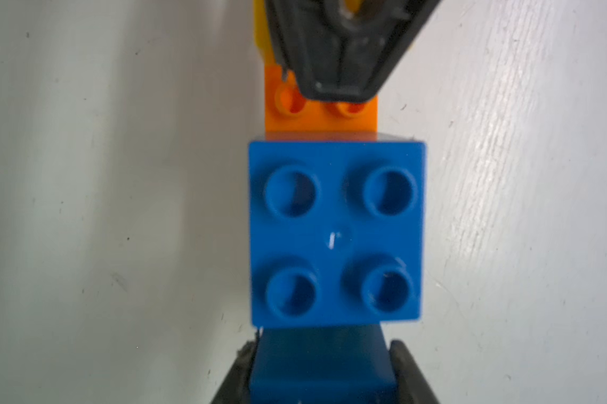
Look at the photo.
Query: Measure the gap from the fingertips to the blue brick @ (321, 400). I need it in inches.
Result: The gap is 0.9 inches.
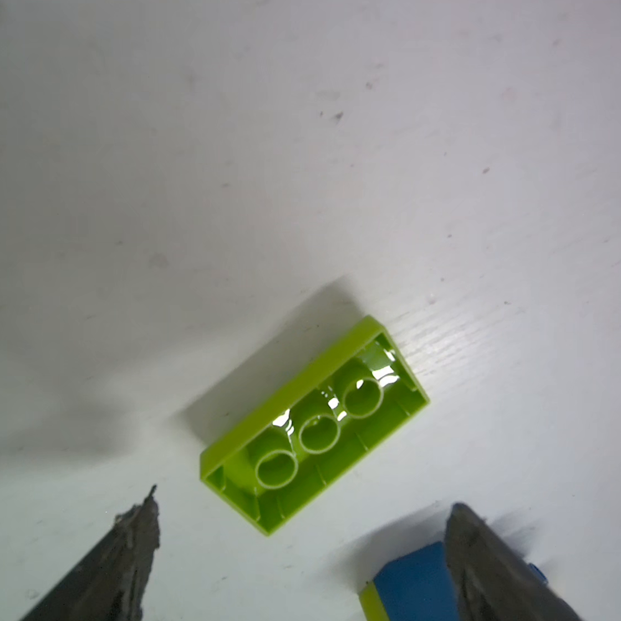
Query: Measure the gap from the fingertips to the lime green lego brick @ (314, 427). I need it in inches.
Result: The gap is 1.1 inches.
